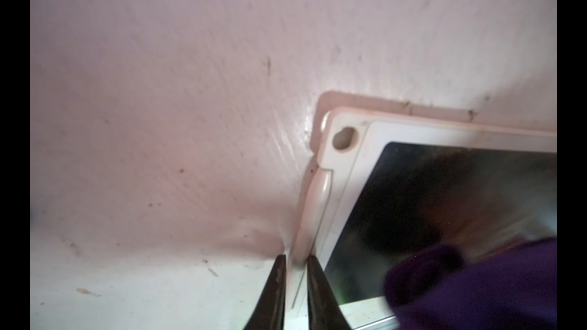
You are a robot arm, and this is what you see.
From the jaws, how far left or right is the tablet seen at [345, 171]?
right 1.9 centimetres
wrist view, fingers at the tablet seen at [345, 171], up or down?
up
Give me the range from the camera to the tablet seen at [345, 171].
6.8 centimetres
